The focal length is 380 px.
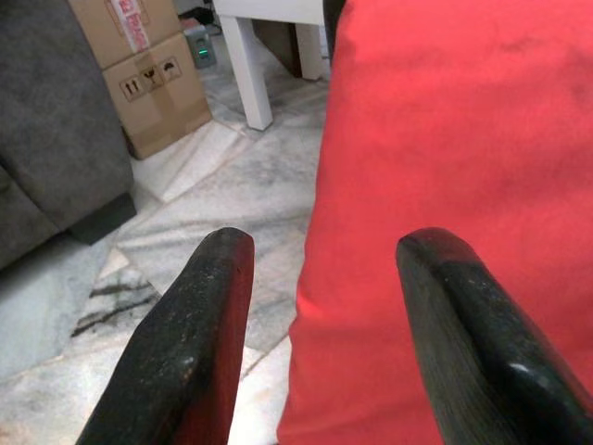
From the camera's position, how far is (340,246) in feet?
0.97

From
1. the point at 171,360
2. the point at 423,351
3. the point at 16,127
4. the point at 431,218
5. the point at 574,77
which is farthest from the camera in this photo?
the point at 16,127

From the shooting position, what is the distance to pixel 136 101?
0.86 meters

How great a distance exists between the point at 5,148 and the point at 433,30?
63.0cm

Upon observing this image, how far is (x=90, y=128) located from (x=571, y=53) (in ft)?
2.22

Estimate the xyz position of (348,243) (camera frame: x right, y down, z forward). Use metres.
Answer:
(0.040, 0.017, 0.288)

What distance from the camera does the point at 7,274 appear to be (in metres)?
0.76

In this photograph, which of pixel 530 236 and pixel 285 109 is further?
pixel 285 109

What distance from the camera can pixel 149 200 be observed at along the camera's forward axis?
0.85 metres

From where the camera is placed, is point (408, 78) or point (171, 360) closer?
point (171, 360)

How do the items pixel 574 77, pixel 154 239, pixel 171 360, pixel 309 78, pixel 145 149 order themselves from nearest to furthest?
pixel 171 360
pixel 574 77
pixel 154 239
pixel 145 149
pixel 309 78

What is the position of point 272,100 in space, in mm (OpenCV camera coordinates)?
(-66, -337, 1043)

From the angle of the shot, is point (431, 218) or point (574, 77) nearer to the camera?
point (574, 77)

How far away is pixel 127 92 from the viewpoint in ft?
2.74

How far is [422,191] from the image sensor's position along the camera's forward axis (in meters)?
0.24

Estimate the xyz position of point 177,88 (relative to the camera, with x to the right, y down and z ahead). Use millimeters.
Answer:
(-292, -324, 911)

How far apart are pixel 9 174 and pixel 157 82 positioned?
0.40 m

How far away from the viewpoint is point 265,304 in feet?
2.09

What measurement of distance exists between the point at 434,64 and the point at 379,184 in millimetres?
83

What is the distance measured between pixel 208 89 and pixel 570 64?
1077 millimetres

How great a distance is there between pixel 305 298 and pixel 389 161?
14.3 cm

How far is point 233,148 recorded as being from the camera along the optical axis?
92.6 cm

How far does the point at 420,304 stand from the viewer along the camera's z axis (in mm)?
87
